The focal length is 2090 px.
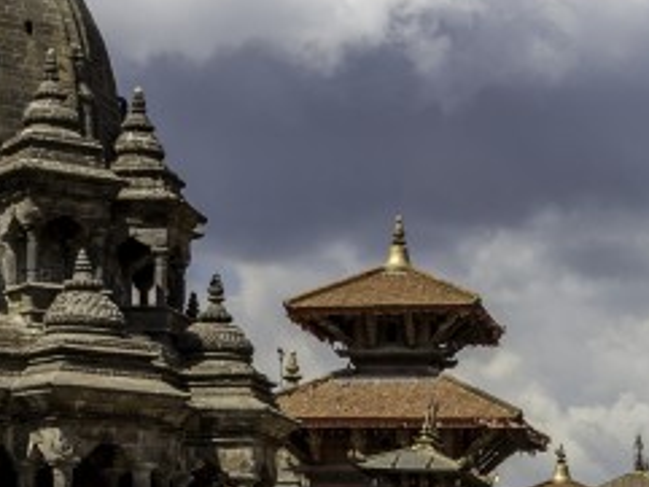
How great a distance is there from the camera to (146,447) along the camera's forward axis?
39.1m

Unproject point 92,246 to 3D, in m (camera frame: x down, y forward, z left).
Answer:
(0.05, 42.22, 4.57)

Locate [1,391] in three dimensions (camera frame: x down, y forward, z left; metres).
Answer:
(2.67, 38.42, 5.79)

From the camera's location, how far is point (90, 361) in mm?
38421

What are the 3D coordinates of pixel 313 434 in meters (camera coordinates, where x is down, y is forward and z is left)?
(5.34, 58.67, 0.29)

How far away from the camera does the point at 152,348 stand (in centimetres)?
4027

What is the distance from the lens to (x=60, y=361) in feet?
125

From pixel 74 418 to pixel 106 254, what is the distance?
18.3 feet

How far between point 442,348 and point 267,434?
1851 cm

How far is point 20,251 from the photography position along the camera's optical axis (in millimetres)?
41951

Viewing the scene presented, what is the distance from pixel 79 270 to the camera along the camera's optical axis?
39.6 m

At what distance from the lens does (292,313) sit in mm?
60736

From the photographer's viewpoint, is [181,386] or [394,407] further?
[394,407]

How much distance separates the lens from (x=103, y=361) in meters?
38.6

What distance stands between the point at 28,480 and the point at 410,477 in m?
11.6

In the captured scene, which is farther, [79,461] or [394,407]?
[394,407]

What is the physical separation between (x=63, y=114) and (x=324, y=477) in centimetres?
2060

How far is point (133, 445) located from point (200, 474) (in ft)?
13.0

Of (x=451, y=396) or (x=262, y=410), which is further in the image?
(x=451, y=396)

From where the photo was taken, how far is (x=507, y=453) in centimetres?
6274

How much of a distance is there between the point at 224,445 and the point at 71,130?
23.0ft
